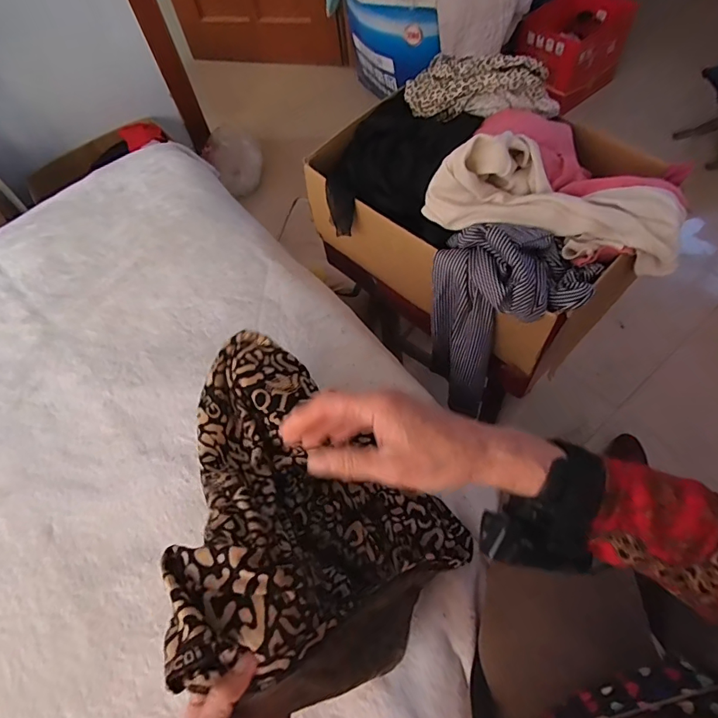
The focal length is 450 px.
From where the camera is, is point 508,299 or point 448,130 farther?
point 448,130

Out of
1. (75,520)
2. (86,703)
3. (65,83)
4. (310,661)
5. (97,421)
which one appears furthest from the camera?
(65,83)

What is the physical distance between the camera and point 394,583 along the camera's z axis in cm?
43.8

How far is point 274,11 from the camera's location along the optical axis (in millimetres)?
1896

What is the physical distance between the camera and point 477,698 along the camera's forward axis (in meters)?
0.415

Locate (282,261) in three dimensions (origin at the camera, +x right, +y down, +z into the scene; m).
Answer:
(-0.129, -0.164, 0.760)

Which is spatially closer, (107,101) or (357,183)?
(357,183)

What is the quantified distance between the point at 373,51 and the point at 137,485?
1.625 metres

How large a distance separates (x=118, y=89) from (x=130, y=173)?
0.866 meters

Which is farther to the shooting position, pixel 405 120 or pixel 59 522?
pixel 405 120

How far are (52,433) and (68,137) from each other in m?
1.246

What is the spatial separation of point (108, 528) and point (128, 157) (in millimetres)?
688

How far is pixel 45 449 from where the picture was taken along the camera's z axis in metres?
0.598

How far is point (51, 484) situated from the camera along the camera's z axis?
22.58 inches

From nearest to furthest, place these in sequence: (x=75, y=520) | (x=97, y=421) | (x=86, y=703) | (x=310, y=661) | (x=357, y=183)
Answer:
1. (x=310, y=661)
2. (x=86, y=703)
3. (x=75, y=520)
4. (x=97, y=421)
5. (x=357, y=183)

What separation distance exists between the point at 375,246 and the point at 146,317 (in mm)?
369

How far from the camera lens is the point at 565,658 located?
42.8 cm

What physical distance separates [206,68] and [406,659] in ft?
7.766

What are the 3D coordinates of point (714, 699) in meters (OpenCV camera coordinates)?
(0.244, 0.233, 0.311)

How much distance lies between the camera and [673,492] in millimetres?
277

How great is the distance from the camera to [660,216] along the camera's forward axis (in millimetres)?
563

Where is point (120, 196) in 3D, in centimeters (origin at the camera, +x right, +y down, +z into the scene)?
(-42.7, -29.1, 81.2)

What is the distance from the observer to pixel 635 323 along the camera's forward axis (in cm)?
127.2
